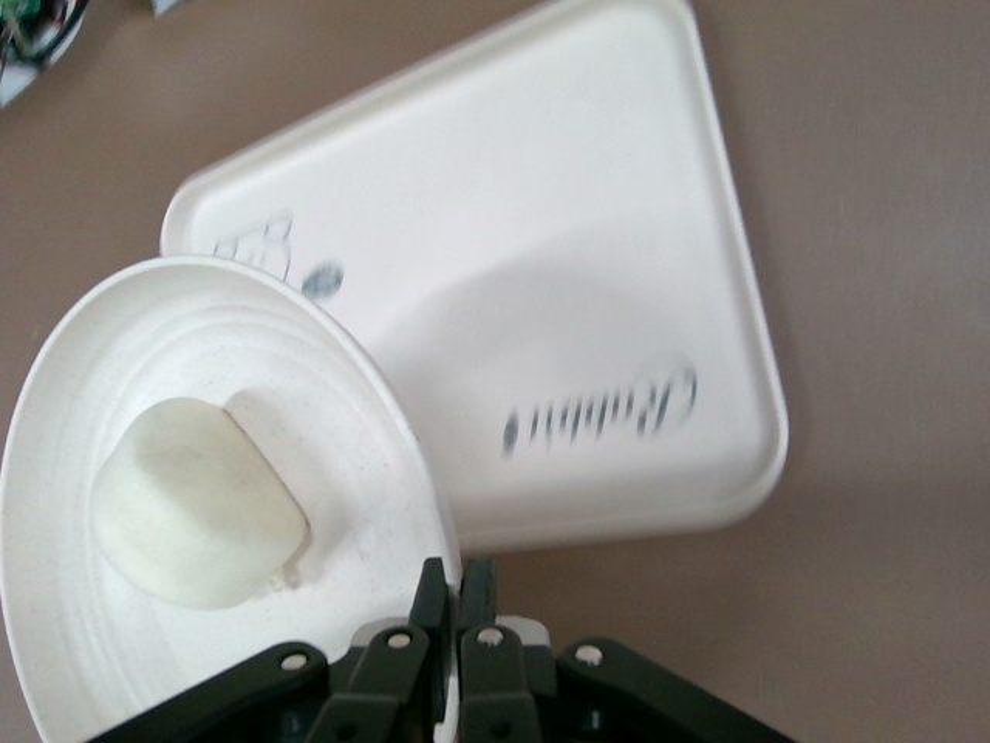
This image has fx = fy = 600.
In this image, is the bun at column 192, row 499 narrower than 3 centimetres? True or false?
False.
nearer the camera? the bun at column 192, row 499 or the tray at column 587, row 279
The bun.
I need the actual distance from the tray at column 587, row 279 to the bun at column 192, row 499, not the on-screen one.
16.2 centimetres.
